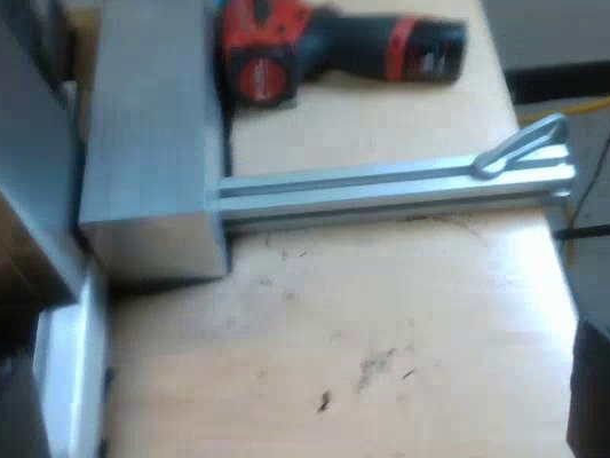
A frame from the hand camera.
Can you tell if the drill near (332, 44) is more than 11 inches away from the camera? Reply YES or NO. YES
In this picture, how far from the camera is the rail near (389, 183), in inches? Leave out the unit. 19.0
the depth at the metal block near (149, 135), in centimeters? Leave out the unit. 45.7
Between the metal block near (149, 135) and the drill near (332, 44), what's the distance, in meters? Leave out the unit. 0.190
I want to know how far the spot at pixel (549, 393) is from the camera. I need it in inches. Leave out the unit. 16.4
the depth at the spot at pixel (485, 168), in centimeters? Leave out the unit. 47.7
